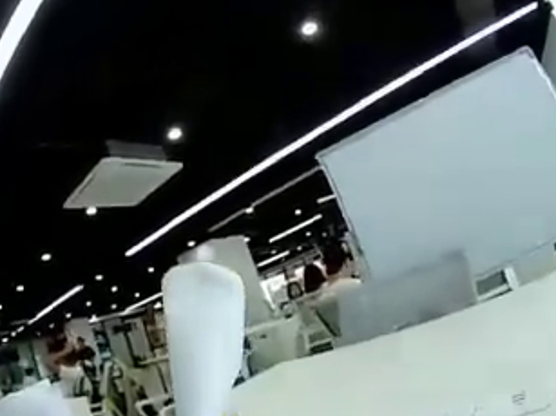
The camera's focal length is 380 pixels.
What's the z-distance of the point at <210, 198> from the camera? Use m. Answer in JSON.
Answer:
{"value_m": 4.90}
distance camera the point at <236, 411>
Use m. Answer in JSON.
Answer:
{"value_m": 0.68}
Depth to the point at <431, 167>, please. Use m. Answer in JSON.
Answer:
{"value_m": 1.17}
From this vantage point, how far off is the point at <113, 387>? Use m. Answer in JSON.
Answer:
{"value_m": 2.21}
Is the point at <31, 6> at a shallower depth than the point at <343, 6>? Answer in JSON.
Answer:
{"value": true}
camera to the point at <489, 100> distance pls
Use m. Answer in JSON.
Answer:
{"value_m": 1.10}
